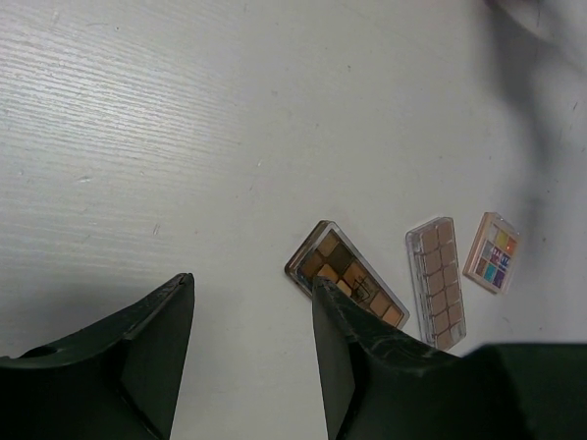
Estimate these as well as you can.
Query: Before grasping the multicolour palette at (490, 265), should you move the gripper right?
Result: yes
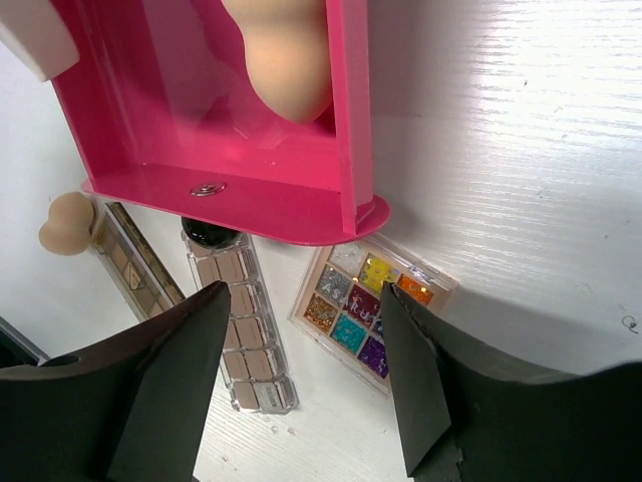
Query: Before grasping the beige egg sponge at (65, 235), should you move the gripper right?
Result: no
